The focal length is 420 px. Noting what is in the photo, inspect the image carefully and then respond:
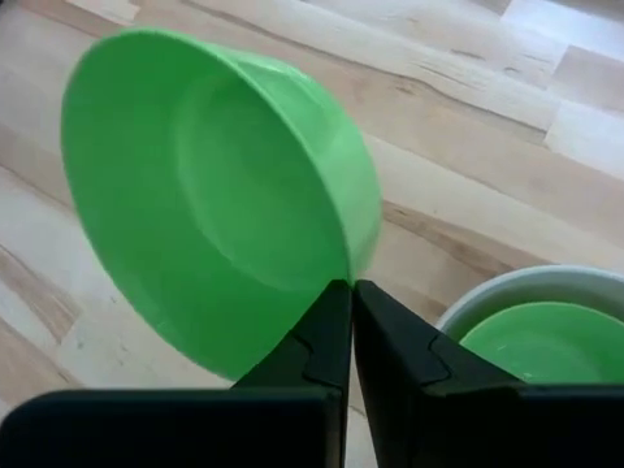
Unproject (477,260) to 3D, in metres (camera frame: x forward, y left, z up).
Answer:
(0.282, -0.112, -0.018)

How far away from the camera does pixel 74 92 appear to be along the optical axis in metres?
0.138

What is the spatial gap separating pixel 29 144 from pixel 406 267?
341 millimetres

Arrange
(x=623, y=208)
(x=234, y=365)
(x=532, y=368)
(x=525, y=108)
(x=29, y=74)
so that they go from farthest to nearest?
(x=29, y=74) > (x=525, y=108) > (x=623, y=208) > (x=532, y=368) > (x=234, y=365)

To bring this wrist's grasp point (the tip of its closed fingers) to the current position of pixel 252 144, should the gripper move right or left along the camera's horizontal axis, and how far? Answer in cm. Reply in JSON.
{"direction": "left", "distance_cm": 3.4}

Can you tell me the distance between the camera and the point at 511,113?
0.999 ft

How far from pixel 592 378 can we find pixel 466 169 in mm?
151

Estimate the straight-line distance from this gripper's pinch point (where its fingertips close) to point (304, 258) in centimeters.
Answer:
5.3

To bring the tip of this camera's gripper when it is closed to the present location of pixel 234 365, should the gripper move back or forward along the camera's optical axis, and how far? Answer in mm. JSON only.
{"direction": "forward", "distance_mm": 40}

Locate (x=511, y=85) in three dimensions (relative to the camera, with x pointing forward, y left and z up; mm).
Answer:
(310, -149, 111)

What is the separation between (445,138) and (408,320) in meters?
0.257

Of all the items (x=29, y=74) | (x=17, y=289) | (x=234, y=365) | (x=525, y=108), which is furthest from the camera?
(x=29, y=74)

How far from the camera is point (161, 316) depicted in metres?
0.165

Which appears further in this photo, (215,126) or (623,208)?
(623,208)

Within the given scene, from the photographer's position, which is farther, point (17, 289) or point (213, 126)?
point (17, 289)

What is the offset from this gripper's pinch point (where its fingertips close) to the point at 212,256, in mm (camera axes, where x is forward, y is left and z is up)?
(65, 53, 8)

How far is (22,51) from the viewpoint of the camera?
406 mm

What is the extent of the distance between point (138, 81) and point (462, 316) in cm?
17.6

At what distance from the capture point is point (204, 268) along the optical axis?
172 mm

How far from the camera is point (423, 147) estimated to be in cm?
30.9

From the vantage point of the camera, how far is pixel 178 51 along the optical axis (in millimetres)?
141

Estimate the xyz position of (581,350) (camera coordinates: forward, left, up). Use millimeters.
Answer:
(228, -148, -64)

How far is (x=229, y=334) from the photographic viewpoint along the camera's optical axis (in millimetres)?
159

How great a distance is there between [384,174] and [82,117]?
0.691ft

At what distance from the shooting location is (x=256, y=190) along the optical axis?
163 mm

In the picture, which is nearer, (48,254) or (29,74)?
(48,254)

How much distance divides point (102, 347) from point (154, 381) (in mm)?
49
